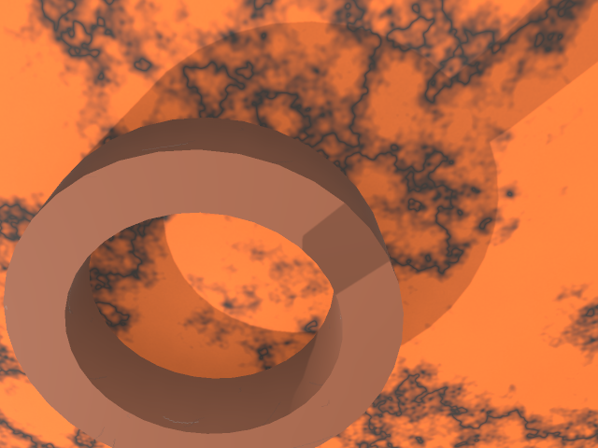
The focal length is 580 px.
Prompt: Compute the depth of the spot at pixel (327,357) in camera coordinates. Roughly is fine. Reply in plain English.
Response: Its depth is about 17 cm.

Prompt: Compute the depth of the spot at pixel (116,312) in camera coordinates. Roughly is fine. Reply in plain English.
Response: Its depth is about 18 cm.

Prompt: Compute the depth of the spot at pixel (344,9) in camera coordinates. Roughly is fine. Reply in plain English.
Response: Its depth is about 14 cm.

